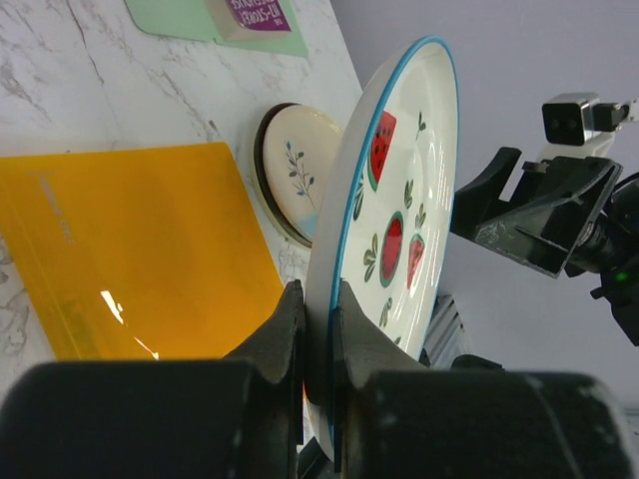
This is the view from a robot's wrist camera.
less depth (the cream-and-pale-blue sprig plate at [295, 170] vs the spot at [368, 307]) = The spot at [368, 307]
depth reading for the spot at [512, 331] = 81.6 centimetres
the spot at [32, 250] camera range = 26.9 centimetres
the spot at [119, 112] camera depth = 36.6 centimetres
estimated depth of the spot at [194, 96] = 43.9 centimetres
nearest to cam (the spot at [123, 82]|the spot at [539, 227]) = The spot at [539, 227]
